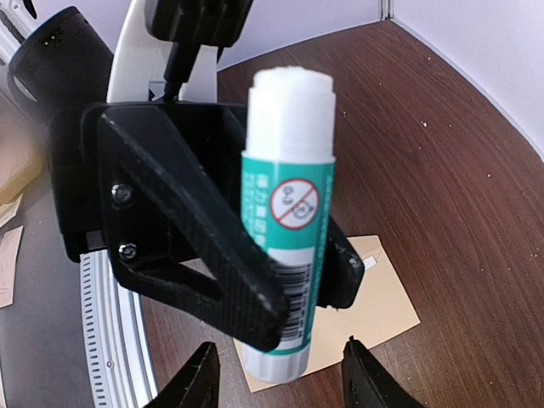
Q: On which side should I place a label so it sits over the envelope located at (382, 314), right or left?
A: Right.
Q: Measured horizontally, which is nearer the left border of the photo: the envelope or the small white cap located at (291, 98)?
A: The small white cap.
